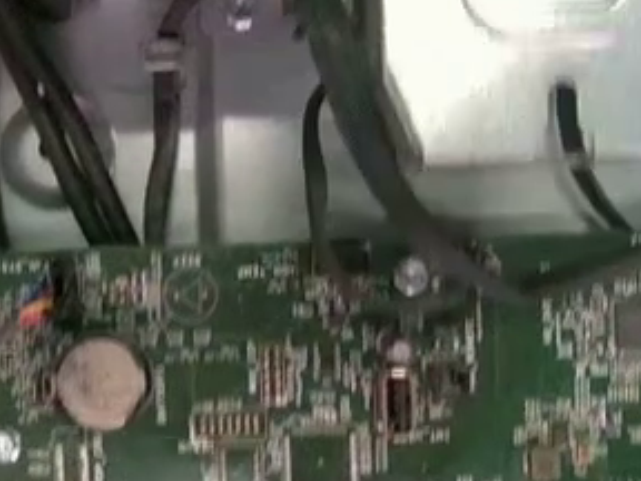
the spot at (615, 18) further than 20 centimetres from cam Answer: No.
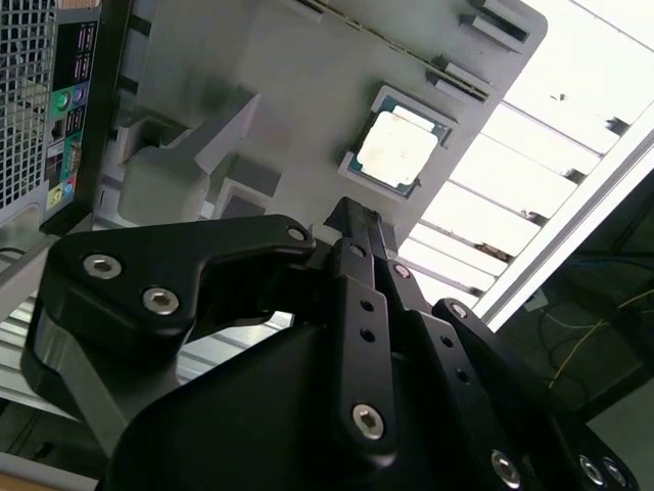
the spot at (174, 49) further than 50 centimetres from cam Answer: No.
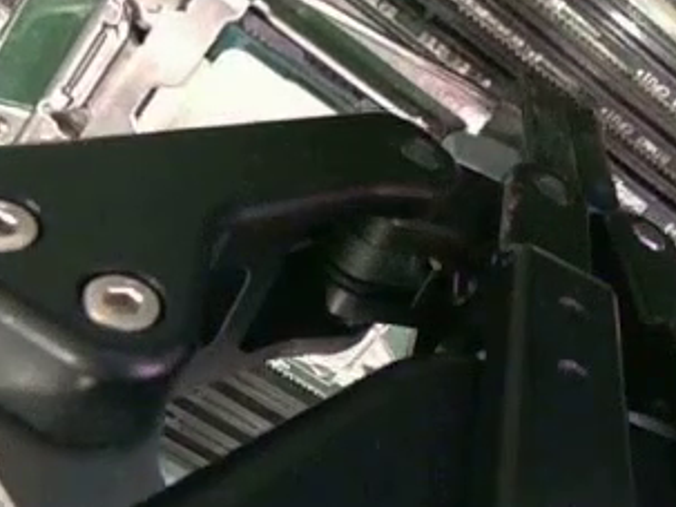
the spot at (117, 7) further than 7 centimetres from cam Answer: Yes.
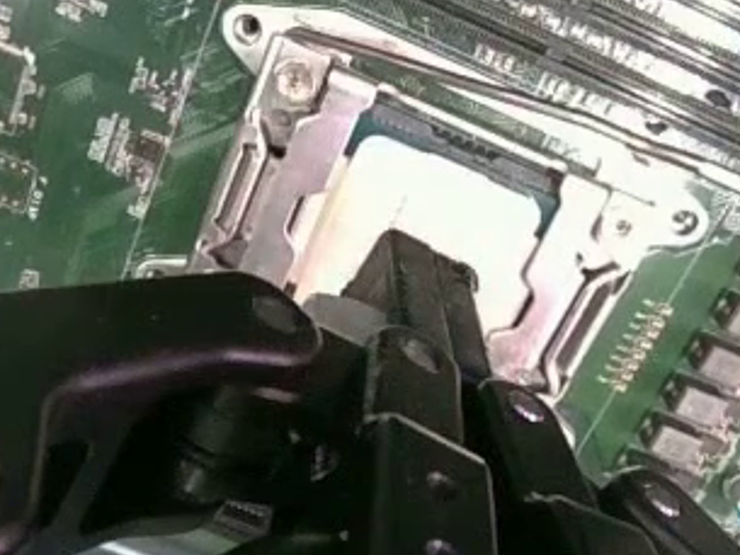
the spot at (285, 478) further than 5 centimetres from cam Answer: Yes.
